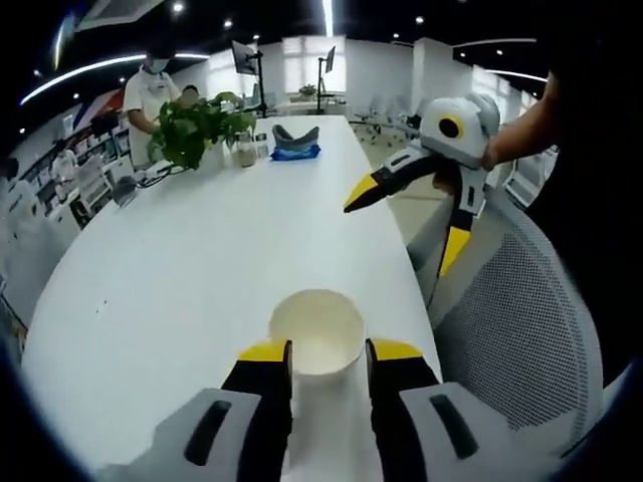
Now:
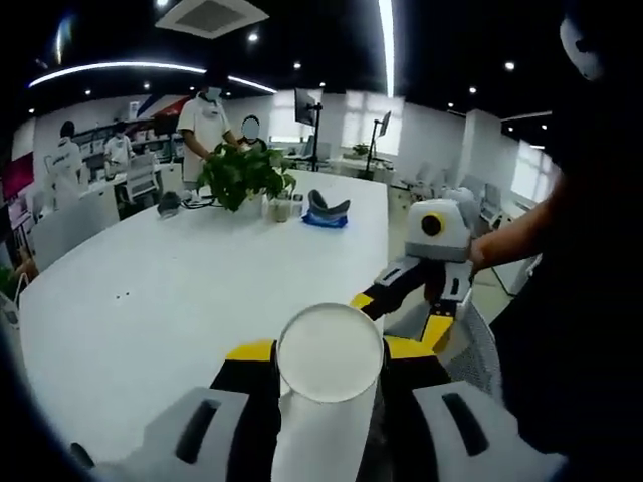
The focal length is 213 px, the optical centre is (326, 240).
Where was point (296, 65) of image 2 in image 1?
[227, 23]
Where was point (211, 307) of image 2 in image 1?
[199, 275]
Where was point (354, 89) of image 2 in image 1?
[290, 36]
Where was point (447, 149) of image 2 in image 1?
[397, 77]
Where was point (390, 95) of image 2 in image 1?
[329, 35]
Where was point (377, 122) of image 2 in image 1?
[321, 59]
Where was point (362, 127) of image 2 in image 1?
[304, 70]
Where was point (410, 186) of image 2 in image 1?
[365, 118]
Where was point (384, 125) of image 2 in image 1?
[329, 61]
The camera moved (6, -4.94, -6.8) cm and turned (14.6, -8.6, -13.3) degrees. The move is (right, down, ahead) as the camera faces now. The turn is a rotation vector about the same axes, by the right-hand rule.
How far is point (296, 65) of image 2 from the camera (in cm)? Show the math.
Match in image 1: (227, 23)
Lens distortion: too large to triangulate
Depth ≈ 354.1 cm
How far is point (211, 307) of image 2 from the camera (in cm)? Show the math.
Match in image 1: (199, 275)
Lens distortion: too large to triangulate
Depth ≈ 39.7 cm
